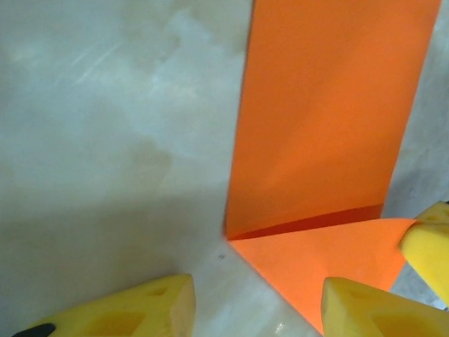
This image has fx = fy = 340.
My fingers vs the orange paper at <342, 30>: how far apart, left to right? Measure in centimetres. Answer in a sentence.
My estimate is 2.7 cm right.
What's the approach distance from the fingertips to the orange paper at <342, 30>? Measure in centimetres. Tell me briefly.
Roughly 5.1 cm ahead of the tips.
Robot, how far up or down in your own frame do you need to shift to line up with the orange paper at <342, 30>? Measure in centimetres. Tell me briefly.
Estimate: 6.5 cm up.
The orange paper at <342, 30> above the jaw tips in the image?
Yes.
